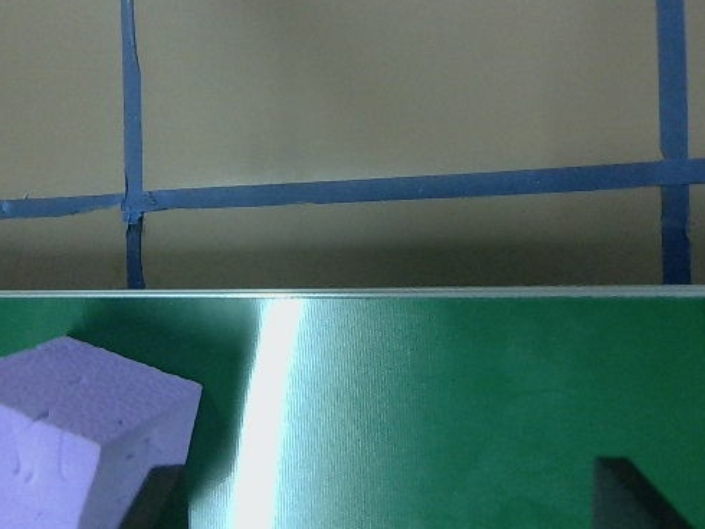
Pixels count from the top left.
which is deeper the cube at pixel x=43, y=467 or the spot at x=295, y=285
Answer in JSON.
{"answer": "spot at x=295, y=285"}

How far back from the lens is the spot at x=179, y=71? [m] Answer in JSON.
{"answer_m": 0.316}

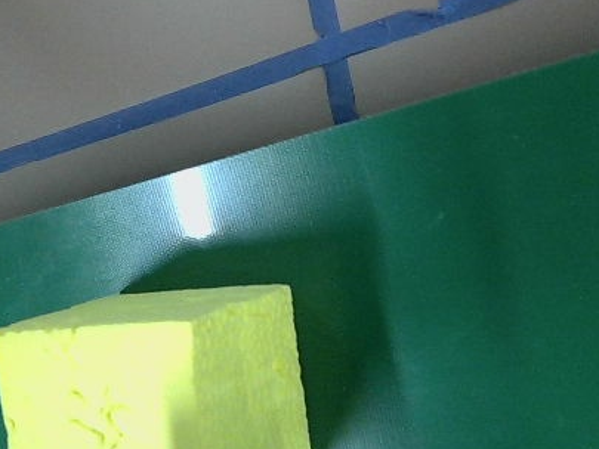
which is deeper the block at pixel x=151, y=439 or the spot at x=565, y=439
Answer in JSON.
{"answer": "spot at x=565, y=439"}

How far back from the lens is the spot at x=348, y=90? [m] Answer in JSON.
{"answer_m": 0.266}

